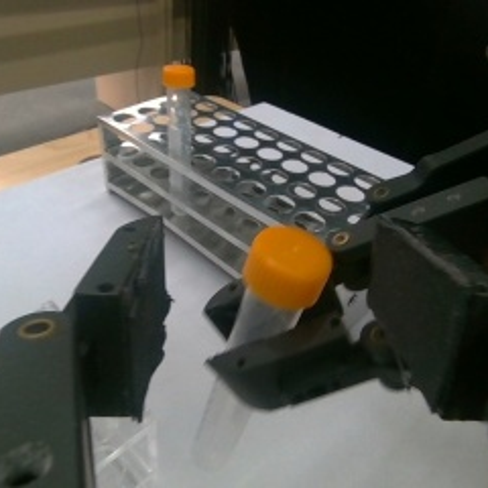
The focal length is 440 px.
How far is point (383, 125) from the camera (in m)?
1.13
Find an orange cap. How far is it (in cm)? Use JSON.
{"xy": [287, 265], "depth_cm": 10.5}
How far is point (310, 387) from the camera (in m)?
0.12
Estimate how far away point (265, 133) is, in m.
0.35
